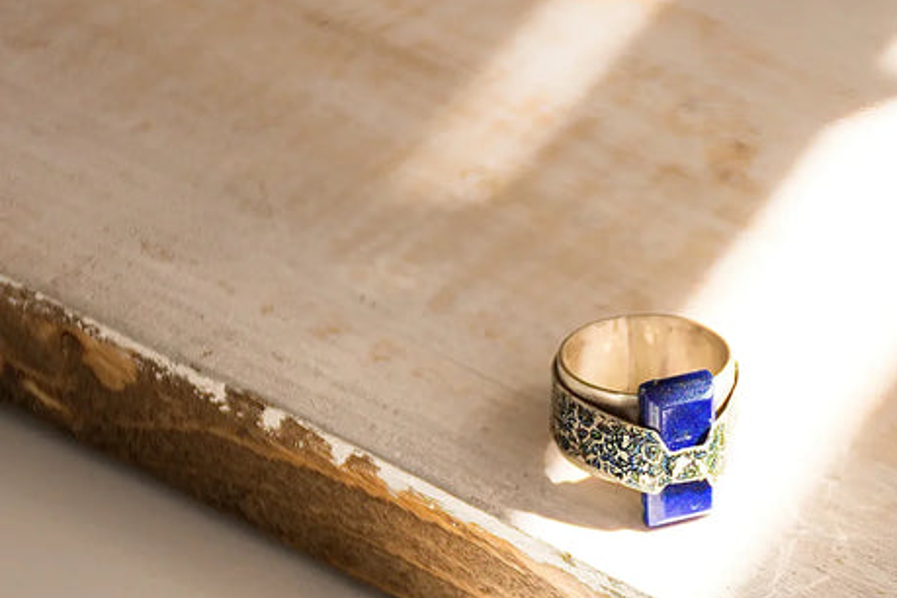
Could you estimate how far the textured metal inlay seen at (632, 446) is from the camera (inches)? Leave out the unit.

11.0

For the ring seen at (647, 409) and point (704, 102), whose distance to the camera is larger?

point (704, 102)

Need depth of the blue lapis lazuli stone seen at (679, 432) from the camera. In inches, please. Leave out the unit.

11.0

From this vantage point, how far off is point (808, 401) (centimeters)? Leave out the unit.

30.3

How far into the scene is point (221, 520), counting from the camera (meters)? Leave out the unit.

0.314

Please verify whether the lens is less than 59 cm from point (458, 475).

Yes

